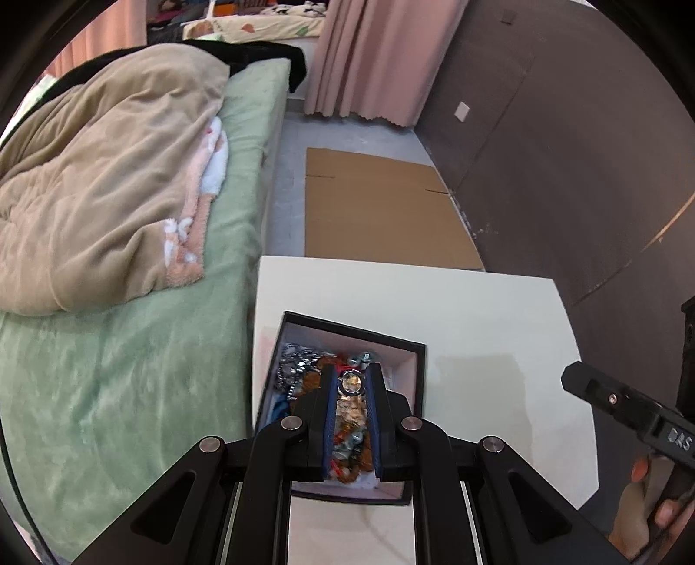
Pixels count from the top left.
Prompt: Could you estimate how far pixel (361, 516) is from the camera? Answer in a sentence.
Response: Seen from the camera, pixel (361, 516) lies at a depth of 6.6 inches.

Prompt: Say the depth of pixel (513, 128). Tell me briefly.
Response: Pixel (513, 128) sits 28.0 inches from the camera.

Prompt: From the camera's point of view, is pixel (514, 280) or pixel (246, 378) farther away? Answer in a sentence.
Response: Of pixel (246, 378) and pixel (514, 280), the camera is farther from pixel (514, 280).

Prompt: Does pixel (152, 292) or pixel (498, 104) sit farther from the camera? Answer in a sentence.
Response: In terms of distance to the camera, between pixel (152, 292) and pixel (498, 104) the larger belongs to pixel (498, 104).

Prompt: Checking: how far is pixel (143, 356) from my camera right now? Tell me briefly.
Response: Pixel (143, 356) appears at a camera distance of 7.4 inches.

